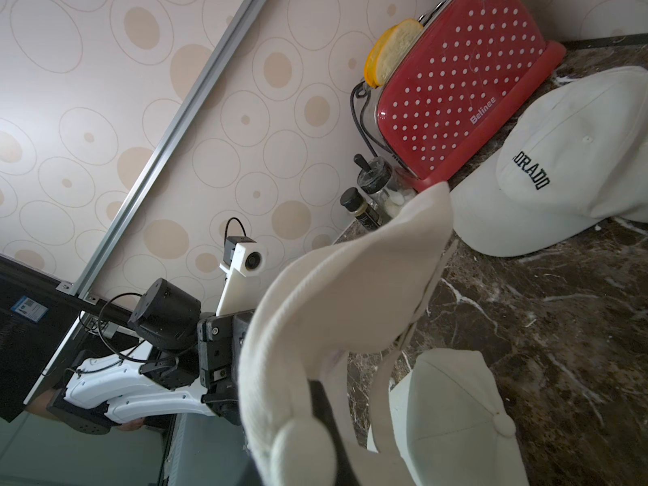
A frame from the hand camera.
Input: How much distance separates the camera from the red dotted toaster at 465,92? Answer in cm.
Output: Approximately 44.4cm
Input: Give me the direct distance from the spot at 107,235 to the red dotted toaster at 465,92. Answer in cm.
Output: Approximately 74.3cm
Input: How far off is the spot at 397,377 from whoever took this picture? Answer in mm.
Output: Approximately 396mm
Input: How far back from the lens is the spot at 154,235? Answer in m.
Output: Approximately 0.623m
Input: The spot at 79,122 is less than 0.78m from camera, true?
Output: Yes
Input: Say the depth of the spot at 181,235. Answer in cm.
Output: Approximately 64.2cm
